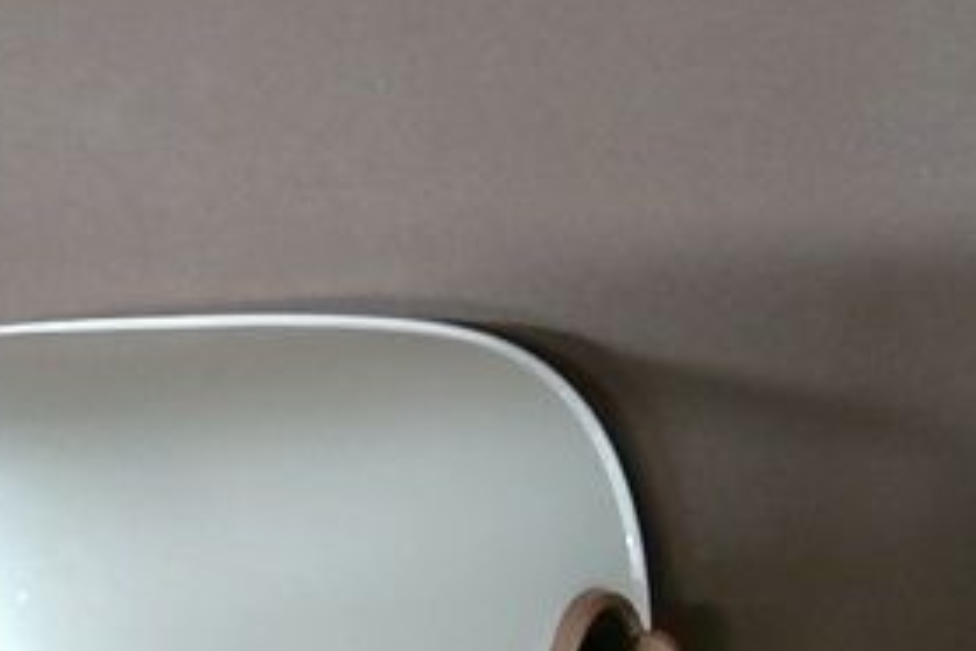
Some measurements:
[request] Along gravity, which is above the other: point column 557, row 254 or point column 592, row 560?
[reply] point column 592, row 560
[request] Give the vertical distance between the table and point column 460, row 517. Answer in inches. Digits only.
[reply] 2.8
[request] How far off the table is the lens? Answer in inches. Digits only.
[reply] 10.2
